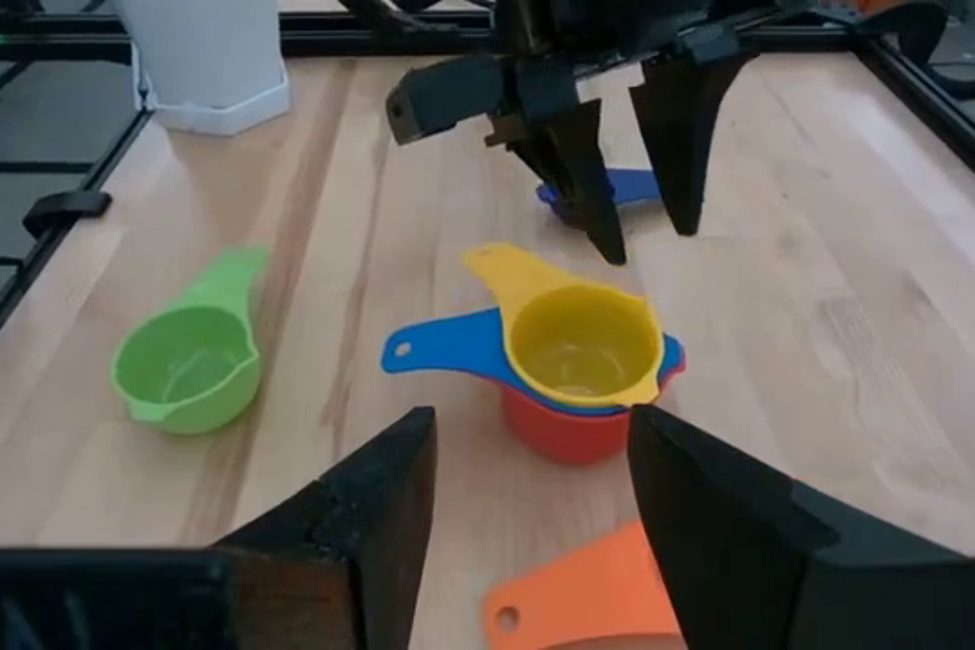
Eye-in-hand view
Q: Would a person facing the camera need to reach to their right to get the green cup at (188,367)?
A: Yes.
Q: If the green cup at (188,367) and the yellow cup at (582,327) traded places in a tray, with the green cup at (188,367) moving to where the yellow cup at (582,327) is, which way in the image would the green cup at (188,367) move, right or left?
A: Right.
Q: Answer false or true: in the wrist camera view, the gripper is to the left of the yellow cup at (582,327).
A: True.
